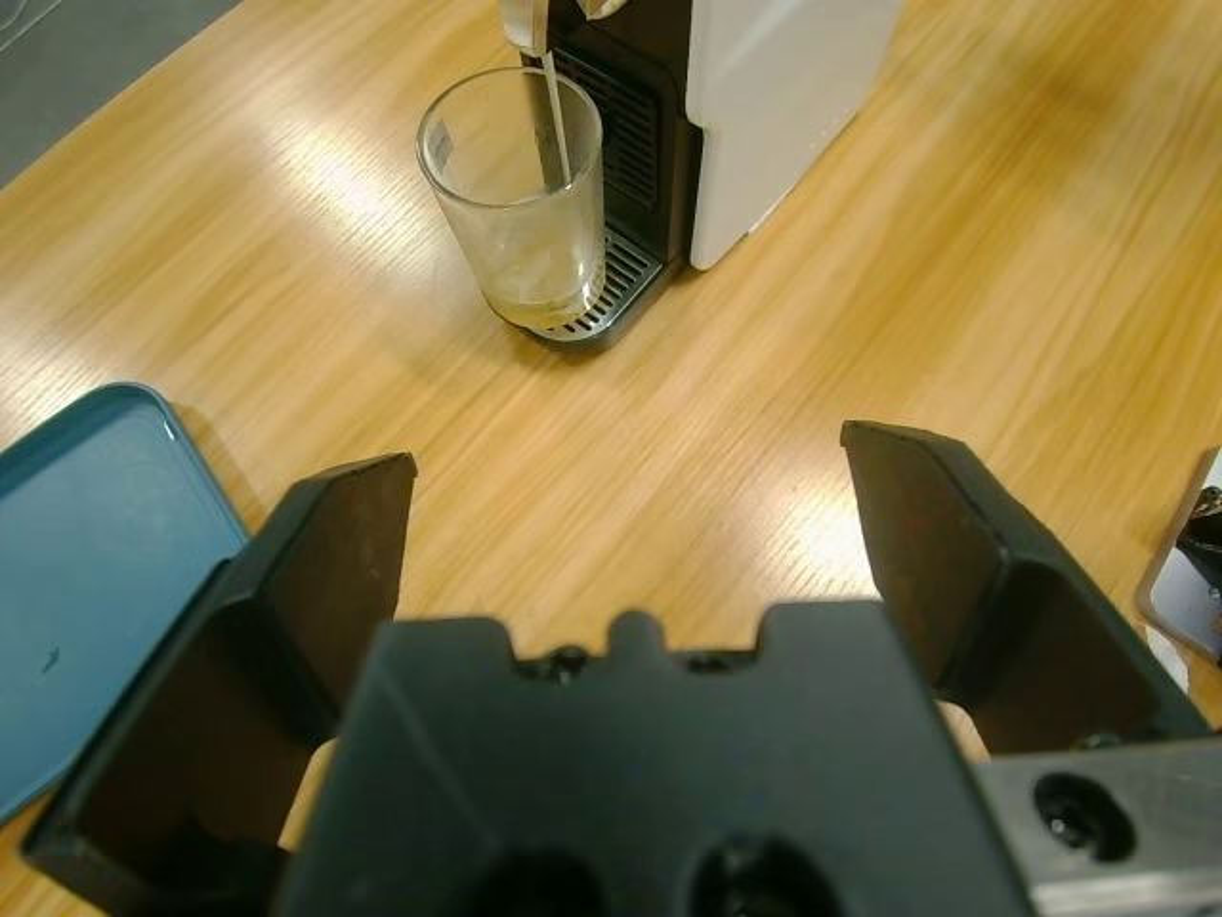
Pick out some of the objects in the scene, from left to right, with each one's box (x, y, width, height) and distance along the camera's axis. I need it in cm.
1. blue tray: [0, 384, 246, 439], 29.1 cm
2. clear drinking glass: [416, 67, 187, 262], 23.5 cm
3. black white coffee machine: [500, 0, 399, 344], 21.8 cm

